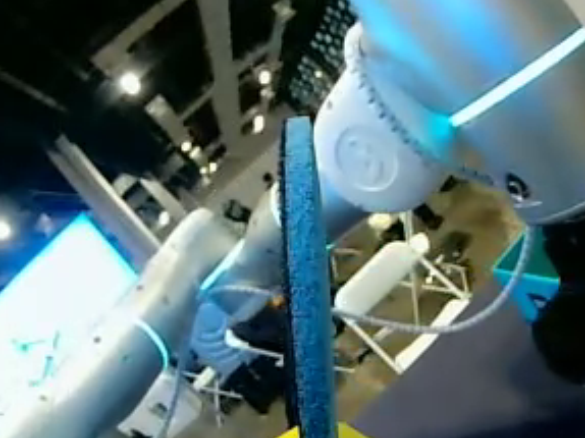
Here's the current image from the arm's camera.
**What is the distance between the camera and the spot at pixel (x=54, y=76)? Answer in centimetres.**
The depth is 478.9 centimetres.

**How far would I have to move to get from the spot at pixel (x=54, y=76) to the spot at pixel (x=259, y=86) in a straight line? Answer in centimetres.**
Looks like 341.6 centimetres.

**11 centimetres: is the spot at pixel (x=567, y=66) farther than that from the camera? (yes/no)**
yes

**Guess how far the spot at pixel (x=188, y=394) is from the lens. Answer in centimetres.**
I'd say 422.7 centimetres.

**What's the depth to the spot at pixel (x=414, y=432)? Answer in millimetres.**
Somewhere near 744 millimetres.

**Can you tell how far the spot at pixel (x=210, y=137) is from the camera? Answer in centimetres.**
693.1 centimetres.

